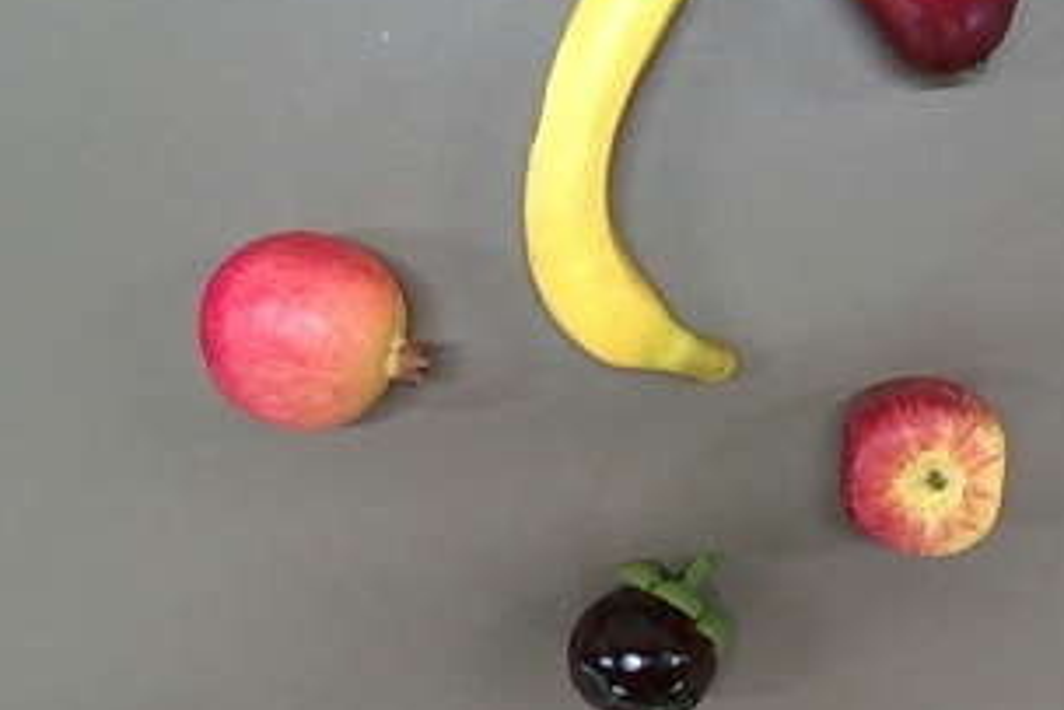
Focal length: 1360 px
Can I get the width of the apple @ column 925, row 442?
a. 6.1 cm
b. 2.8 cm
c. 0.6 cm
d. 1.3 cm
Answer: a
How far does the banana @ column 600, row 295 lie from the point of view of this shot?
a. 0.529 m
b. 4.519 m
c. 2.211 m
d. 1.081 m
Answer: a
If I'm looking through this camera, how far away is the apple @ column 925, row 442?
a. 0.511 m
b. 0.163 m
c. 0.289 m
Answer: a
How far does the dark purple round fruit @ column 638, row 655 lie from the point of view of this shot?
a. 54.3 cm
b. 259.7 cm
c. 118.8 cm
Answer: a
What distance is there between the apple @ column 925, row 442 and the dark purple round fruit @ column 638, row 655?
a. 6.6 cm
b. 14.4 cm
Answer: b
